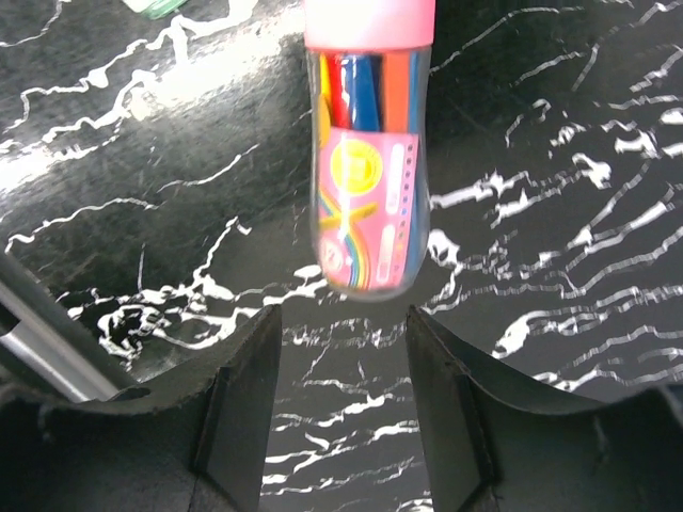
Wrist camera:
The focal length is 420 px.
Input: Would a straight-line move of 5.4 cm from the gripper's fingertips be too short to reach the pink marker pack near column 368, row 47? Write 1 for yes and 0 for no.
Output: 1
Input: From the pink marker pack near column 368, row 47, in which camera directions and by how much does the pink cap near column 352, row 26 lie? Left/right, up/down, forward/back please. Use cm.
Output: left 0.5 cm, up 0.5 cm and back 0.3 cm
